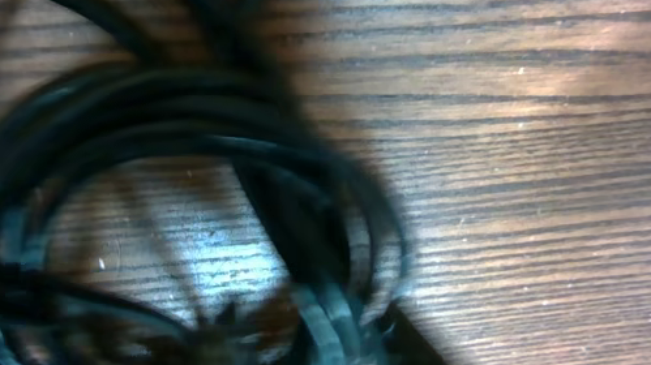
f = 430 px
The spot at (93,261) appears at a camera distance of 106 mm.
The distance between the camera and the spot at (368,313) comes out to 113 mm.
Given the spot at (21,95) and the spot at (261,239), the farther one from the lens is the spot at (261,239).
From the viewpoint of this photo, the spot at (290,201) is 98 mm away.
Taking depth into account, the spot at (261,239) and the spot at (650,297) are 128 mm apart.
